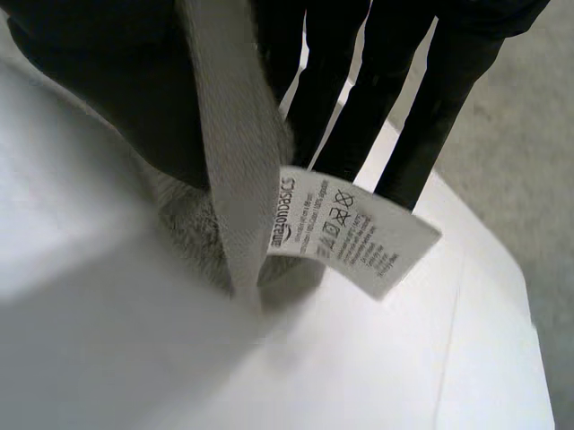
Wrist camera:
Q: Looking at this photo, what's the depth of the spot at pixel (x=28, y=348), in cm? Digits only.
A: 12.0
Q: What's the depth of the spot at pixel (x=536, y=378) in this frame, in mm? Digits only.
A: 355
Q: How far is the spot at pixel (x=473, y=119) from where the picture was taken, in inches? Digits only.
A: 21.3
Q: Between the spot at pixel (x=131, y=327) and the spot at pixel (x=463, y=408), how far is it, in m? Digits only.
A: 0.235
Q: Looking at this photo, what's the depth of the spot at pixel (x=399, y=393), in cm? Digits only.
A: 21.6
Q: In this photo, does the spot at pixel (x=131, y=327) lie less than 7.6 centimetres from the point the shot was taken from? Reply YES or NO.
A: NO
